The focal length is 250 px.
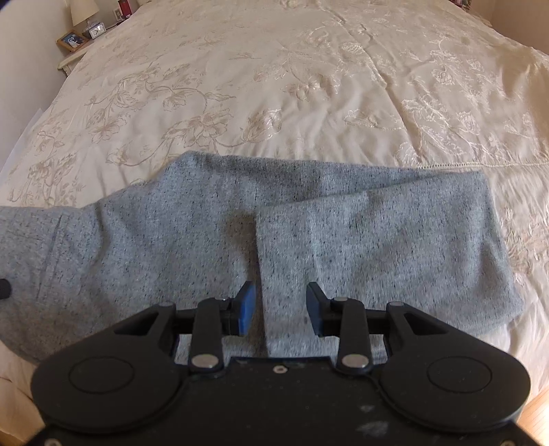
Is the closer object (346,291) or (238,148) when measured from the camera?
(346,291)

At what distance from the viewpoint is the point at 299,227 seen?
230mm

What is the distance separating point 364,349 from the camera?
60 millimetres

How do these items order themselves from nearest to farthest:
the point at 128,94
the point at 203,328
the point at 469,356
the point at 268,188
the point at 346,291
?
the point at 469,356, the point at 203,328, the point at 346,291, the point at 268,188, the point at 128,94

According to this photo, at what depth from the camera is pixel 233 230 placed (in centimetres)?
24.5

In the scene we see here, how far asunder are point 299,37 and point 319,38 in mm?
44

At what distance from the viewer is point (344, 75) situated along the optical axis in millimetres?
361

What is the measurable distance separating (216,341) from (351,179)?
0.230m

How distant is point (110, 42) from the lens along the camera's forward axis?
60.4cm

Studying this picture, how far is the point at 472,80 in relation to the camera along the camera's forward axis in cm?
37.9

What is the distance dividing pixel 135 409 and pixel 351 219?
0.226m

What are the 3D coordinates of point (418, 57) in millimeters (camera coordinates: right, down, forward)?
(301, -370, 408)

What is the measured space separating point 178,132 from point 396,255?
12.49 inches

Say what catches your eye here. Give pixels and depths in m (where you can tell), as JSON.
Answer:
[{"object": "bed", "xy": [292, 69], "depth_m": 0.373}, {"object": "pants", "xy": [171, 233], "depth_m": 0.248}, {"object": "nightstand", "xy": [73, 51]}]

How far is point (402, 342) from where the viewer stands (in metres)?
0.062

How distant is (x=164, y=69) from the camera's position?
0.410 metres

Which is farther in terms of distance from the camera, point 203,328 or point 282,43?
point 282,43

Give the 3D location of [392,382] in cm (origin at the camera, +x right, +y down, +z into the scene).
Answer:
(2.5, 3.6, 4.5)
